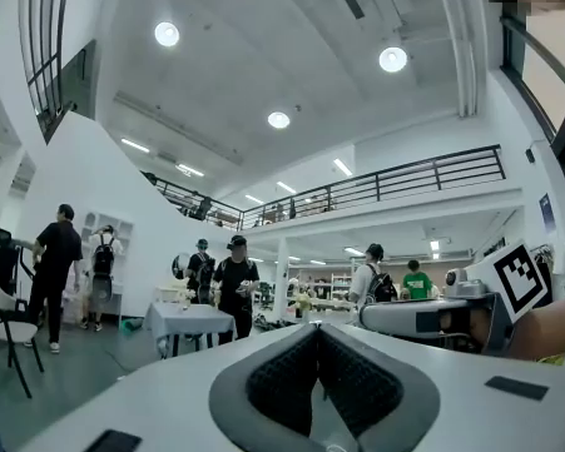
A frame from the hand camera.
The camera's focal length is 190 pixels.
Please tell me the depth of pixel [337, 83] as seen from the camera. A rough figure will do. 190 inches
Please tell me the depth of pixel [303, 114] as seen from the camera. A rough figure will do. 246 inches
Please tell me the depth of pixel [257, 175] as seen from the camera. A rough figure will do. 348 inches
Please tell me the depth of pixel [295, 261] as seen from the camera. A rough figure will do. 379 inches
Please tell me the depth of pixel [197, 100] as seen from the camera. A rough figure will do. 236 inches
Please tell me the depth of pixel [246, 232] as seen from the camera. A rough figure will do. 322 inches
